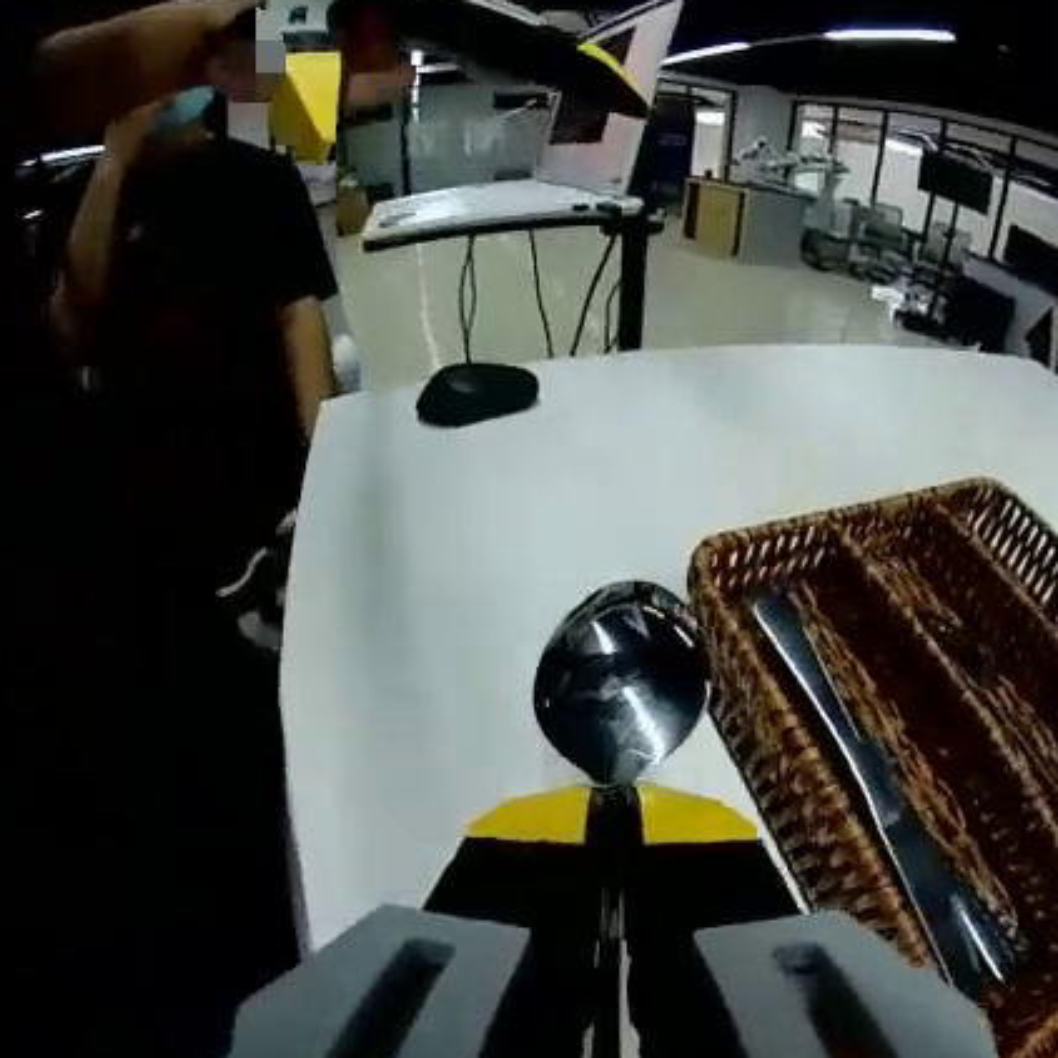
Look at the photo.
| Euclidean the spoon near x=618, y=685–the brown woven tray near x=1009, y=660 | 245mm |
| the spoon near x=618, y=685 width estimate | 49mm |
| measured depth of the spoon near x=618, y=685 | 121mm |
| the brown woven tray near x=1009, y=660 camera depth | 226mm |
